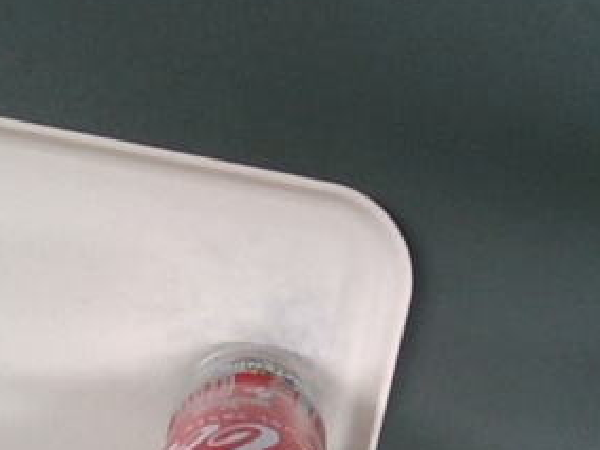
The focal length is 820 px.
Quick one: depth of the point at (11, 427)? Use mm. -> Depth: 293 mm.
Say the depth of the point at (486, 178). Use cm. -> About 29.9 cm.
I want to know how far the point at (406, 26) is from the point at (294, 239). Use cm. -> It comes to 8.4 cm.
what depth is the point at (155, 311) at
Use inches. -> About 11.6 in from the camera.
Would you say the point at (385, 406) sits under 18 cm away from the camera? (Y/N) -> N
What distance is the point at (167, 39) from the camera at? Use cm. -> I'd estimate 29.2 cm.
